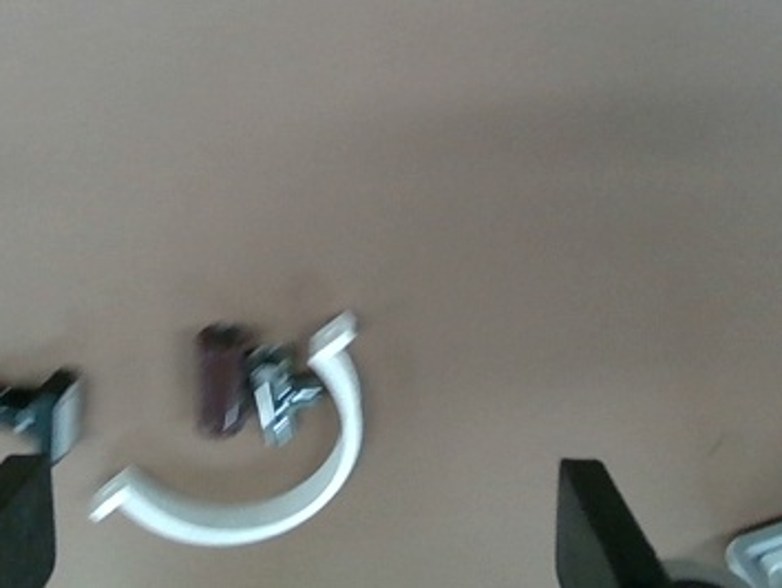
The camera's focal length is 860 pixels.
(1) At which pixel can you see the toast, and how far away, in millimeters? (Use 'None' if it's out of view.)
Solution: None
(2) what's the forward distance to the white curved clip located at (312, 498) from the fingertips along the gripper's pointing direction
Use millimeters. A rough figure will do. (Use 'None' if it's out of view.)
Solution: approximately 352mm
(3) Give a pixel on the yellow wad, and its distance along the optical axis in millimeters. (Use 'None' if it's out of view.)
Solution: None
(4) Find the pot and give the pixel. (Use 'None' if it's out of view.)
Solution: None
